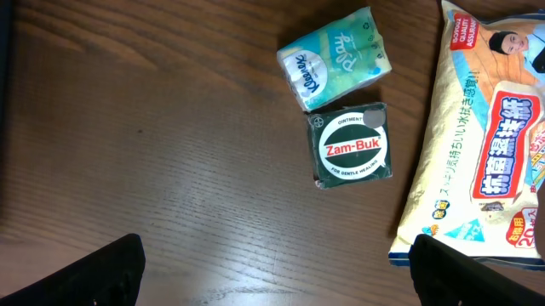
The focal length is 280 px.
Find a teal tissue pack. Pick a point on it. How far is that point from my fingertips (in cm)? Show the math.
Where the fingertips would meet: at (272, 251), depth ≈ 9.5 cm
Teal tissue pack: at (334, 60), depth ≈ 20.3 cm
Forward = object depth - fingertip depth = 20.3 - 9.5 = 10.8 cm
Right of the fingertips ≈ 4.5 cm
Down from the fingertips ≈ -10.2 cm
Total distance = sqrt(forward^2 + right^2 + down^2) = sqrt(10.8^2 + 4.5^2 + (-10.2)^2) = 15.5 cm
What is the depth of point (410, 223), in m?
0.24
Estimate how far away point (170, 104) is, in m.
0.24
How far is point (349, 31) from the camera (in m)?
0.20
